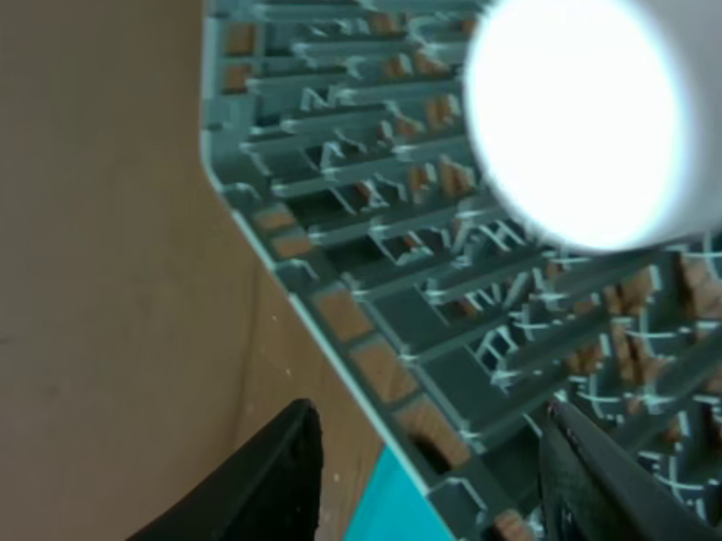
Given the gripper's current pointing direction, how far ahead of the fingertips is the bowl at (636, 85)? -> 9.3cm
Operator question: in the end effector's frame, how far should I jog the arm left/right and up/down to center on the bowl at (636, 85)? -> right 5.9cm, up 3.9cm
